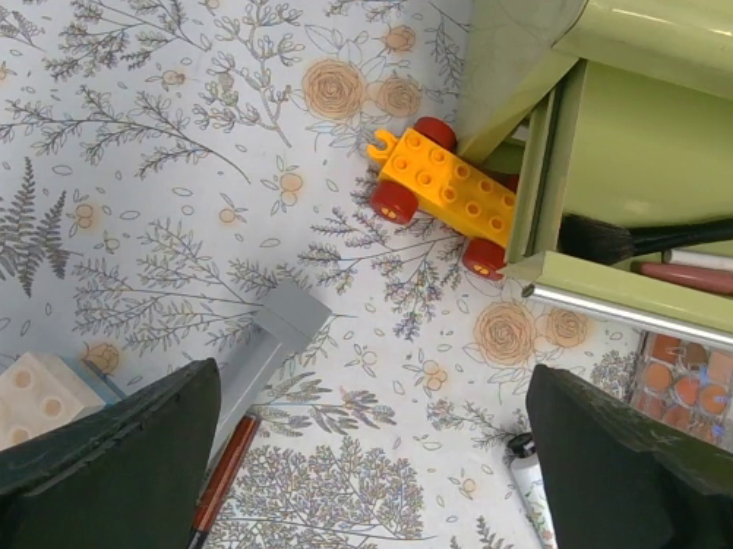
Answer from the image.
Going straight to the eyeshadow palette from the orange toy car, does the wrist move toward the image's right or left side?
right
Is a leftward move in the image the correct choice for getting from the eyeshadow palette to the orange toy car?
yes
